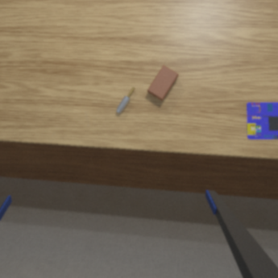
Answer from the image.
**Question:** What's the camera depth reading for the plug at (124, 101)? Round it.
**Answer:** 40 centimetres

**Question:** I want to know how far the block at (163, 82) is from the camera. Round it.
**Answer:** 39 centimetres

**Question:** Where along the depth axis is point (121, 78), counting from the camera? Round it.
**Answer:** 41 centimetres

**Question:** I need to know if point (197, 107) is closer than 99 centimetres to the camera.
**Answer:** Yes

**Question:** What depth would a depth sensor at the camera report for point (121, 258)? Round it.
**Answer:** 41 centimetres

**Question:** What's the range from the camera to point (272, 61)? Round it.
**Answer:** 40 centimetres

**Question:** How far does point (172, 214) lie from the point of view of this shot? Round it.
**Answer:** 68 centimetres

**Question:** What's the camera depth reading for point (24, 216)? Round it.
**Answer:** 58 centimetres

